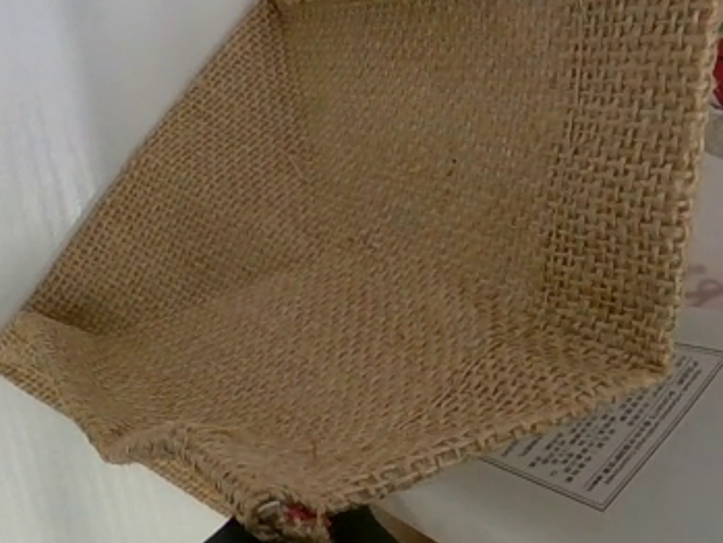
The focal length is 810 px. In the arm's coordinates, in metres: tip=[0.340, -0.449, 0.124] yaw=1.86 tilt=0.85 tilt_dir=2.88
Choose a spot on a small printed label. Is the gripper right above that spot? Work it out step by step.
Small printed label: pixel (593, 454)
Going straight down, the gripper lands at: (132, 384)
Gap right in the image ≈ 0.065 m
Gap up in the image ≈ -0.004 m
Image right, in the arm's axes = (cos(yaw), sin(yaw)) = (cos(1.86), sin(1.86)) = (-0.285, 0.958)
Image up, in the arm's axes = (-sin(yaw), cos(yaw)) = (-0.958, -0.285)
Move = gap right × image right + gap up × image up = 0.065 × (-0.285, 0.958) + (-0.004) × (-0.958, -0.285) = (-0.015, 0.063) m
Goal = tip + move = (0.340, -0.449) + (-0.015, 0.063) = (0.325, -0.386) m
Distance to move = √((-0.015)² + 0.063²) = 0.065 m
Lined up (within 0.02 m)? 0.065 ≥ 0.02, so no
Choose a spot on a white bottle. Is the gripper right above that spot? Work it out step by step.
White bottle: pixel (695, 510)
Going straight down, the gripper lands at: (132, 384)
Gap right in the image ≈ 0.062 m
Gap up in the image ≈ -0.007 m
Image right, in the arm's axes = (cos(yaw), sin(yaw)) = (cos(1.86), sin(1.86)) = (-0.285, 0.958)
Image up, in the arm's axes = (-sin(yaw), cos(yaw)) = (-0.958, -0.285)
Move = gap right × image right + gap up × image up = 0.062 × (-0.285, 0.958) + (-0.007) × (-0.958, -0.285) = (-0.011, 0.061) m
Goal = tip + move = (0.340, -0.449) + (-0.011, 0.061) = (0.329, -0.388) m
Distance to move = √((-0.011)² + 0.061²) = 0.062 m
Lined up (within 0.02 m)? 0.062 ≥ 0.02, so no
